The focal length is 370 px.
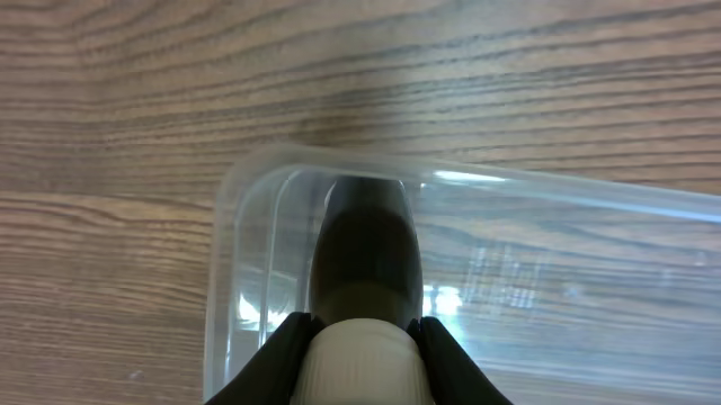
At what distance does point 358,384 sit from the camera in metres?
0.07

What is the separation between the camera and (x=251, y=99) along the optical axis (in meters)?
0.19

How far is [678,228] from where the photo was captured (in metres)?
0.19

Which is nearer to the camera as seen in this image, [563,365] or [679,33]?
[679,33]

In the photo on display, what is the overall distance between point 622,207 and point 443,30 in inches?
5.15

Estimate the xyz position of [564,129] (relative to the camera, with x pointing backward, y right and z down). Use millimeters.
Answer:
(-184, 103, -37)

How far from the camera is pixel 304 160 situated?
193 millimetres

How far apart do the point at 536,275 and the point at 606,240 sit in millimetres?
41

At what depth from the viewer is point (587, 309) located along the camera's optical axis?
8.03 inches

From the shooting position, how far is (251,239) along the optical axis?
7.96 inches

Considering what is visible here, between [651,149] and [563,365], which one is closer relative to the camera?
[651,149]

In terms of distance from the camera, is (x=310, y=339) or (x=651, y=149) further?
(x=651, y=149)

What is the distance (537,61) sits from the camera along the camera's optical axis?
17.8cm

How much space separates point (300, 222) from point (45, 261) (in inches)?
6.15

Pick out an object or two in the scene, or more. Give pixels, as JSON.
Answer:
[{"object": "dark bottle", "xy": [366, 253]}]

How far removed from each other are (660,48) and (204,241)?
0.832 ft

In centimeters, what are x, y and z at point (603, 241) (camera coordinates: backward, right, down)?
(-19.5, 13.0, 2.0)

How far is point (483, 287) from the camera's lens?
0.669 ft
